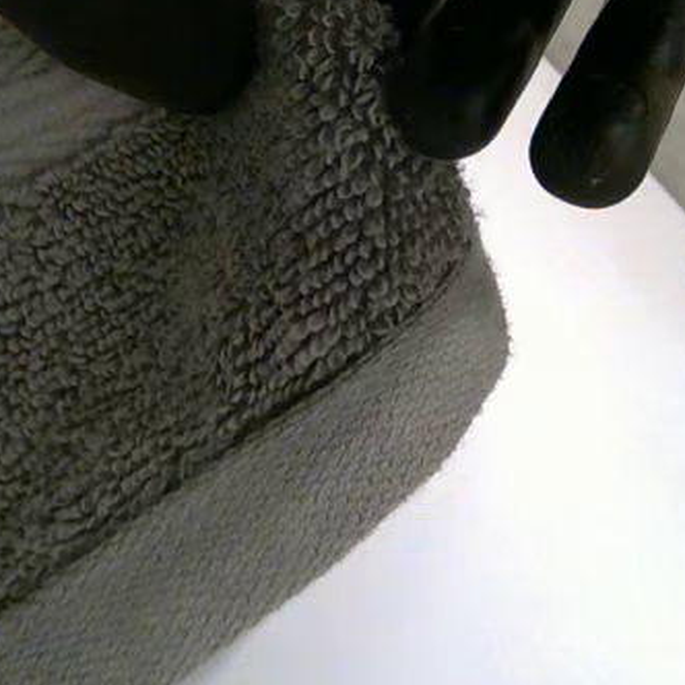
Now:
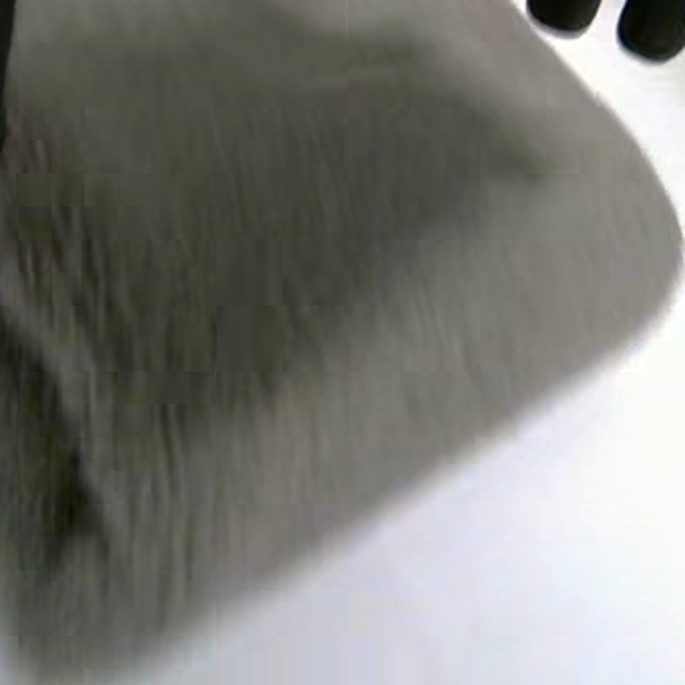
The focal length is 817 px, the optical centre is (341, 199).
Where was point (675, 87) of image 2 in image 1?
out of view
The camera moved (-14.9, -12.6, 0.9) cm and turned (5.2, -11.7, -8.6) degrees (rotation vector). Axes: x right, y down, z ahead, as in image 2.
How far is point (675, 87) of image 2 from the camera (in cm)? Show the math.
Same point in image 1: out of view, so can't triangulate
Depth by eye ≈ 52.4 cm
